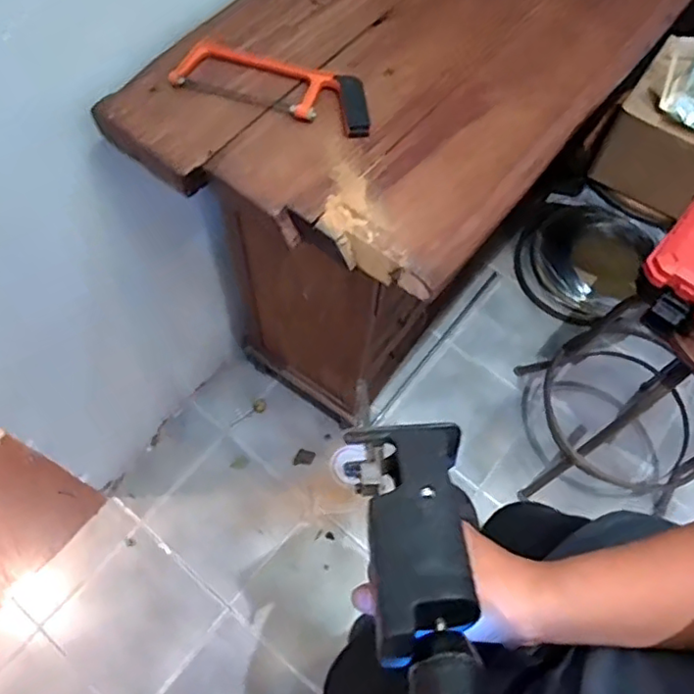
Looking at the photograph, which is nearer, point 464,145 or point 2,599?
point 464,145

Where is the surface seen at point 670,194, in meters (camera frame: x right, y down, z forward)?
(0.677, -0.319, 1.250)

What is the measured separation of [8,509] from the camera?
1.50 m

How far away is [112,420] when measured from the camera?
1.39m

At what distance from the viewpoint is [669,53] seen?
1240 millimetres

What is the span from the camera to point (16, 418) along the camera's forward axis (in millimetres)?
1050

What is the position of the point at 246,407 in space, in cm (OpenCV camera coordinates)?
(-27.3, 16.4, 162.5)

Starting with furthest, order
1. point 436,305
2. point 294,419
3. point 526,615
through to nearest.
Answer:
point 436,305 → point 294,419 → point 526,615

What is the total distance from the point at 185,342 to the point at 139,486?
0.40 meters

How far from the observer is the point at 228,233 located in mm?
1102

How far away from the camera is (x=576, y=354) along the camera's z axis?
1.51m

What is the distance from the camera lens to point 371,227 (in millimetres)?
663

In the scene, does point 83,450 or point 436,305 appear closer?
point 83,450

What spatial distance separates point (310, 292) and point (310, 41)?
44.4 cm

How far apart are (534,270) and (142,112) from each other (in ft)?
4.61

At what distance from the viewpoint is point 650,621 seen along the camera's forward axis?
0.36 m

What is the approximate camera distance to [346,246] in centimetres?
66.4

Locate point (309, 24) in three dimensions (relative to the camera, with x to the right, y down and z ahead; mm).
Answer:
(-51, -432, 802)

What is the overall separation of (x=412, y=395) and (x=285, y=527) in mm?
485

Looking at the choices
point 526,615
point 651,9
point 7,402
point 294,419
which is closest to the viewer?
point 526,615

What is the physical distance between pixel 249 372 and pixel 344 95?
1000 millimetres

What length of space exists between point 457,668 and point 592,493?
4.628 feet

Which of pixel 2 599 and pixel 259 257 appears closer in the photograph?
pixel 259 257
